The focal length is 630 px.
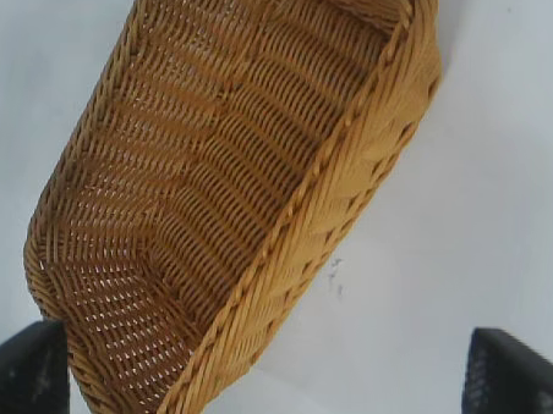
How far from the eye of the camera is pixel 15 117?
63.7cm

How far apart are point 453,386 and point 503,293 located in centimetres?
5.4

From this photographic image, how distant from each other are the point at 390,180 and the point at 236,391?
0.17 metres

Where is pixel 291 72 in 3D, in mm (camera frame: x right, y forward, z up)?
(10, 397, 85)

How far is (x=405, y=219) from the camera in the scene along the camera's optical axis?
0.34m

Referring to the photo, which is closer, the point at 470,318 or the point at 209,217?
the point at 470,318

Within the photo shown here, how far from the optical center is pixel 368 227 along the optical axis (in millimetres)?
355

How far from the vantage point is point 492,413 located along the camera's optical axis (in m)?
0.11

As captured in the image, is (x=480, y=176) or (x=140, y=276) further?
(x=140, y=276)

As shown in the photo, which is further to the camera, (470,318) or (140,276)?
(140,276)

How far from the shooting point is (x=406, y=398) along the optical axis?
331mm

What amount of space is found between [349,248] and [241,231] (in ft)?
0.27

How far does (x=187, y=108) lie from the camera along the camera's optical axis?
42.9 centimetres

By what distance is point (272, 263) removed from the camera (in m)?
0.28

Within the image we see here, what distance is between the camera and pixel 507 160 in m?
0.31

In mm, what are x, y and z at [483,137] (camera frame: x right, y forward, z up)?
(104, 317, 35)

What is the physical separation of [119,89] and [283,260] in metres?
0.18

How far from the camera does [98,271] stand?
437mm

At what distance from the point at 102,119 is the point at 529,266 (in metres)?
0.27

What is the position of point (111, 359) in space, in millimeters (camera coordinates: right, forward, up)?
(-100, 380, -93)

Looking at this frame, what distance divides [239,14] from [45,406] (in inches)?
13.33
